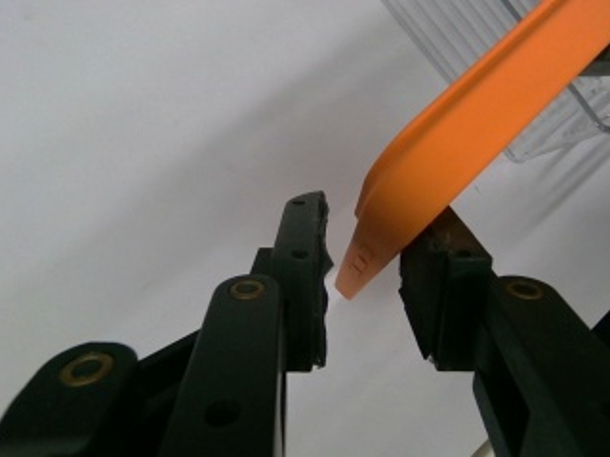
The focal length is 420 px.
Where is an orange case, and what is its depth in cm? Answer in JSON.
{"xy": [464, 128], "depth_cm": 7.1}
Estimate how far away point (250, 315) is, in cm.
6.7
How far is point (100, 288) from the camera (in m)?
0.22
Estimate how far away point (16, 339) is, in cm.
20.9
